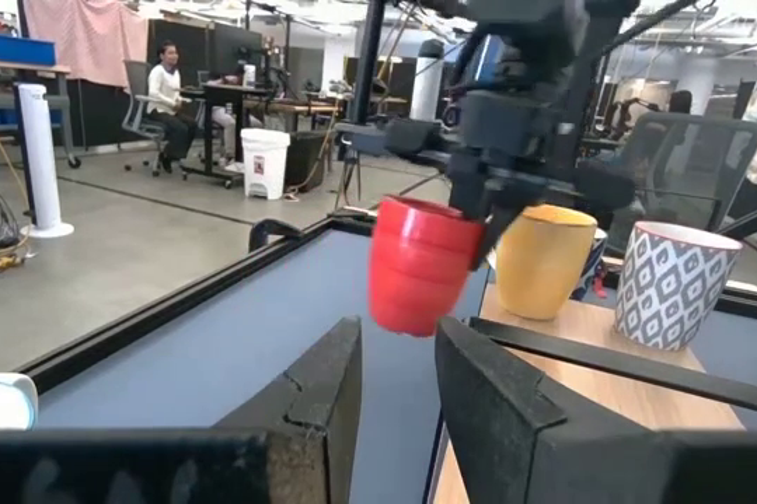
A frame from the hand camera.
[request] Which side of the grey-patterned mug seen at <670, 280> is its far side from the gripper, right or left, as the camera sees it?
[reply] right
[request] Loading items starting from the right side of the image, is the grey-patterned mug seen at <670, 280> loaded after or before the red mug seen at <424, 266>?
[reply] before
